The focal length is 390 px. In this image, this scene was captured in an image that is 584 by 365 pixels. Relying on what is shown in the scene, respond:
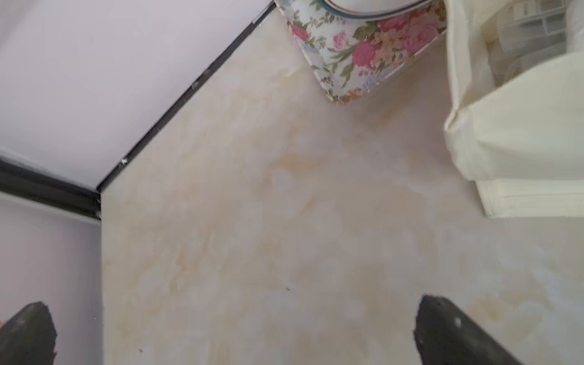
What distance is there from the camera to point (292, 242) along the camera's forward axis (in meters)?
0.353

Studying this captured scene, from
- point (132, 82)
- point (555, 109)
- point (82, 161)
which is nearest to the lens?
point (555, 109)

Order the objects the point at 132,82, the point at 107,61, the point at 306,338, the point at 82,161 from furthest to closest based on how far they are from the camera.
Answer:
the point at 82,161 → the point at 132,82 → the point at 107,61 → the point at 306,338

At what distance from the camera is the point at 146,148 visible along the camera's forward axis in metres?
0.531

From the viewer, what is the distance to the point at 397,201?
0.310m

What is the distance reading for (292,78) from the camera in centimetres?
40.3

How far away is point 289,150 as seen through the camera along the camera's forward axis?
0.381m

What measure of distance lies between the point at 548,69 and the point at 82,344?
566 mm

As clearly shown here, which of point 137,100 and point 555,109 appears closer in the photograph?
point 555,109

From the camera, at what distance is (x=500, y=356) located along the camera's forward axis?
0.087 metres

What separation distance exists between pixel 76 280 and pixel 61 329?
6.7 centimetres

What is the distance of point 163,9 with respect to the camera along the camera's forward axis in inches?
17.45

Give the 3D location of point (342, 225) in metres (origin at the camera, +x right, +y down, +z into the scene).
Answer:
(0.037, 0.029, 0.331)

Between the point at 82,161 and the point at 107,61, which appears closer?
the point at 107,61

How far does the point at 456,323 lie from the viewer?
0.312ft

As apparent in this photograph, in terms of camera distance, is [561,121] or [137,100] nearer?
[561,121]

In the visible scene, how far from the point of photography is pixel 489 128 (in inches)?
7.14

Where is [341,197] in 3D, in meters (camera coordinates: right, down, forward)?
(0.038, 0.008, 0.337)

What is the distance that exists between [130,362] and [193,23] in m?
0.381

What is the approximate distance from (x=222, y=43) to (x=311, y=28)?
163mm

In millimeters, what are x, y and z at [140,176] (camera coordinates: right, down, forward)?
(-213, -8, 518)

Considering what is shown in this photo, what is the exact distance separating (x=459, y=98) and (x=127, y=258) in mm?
433

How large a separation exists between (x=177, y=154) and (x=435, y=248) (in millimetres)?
318
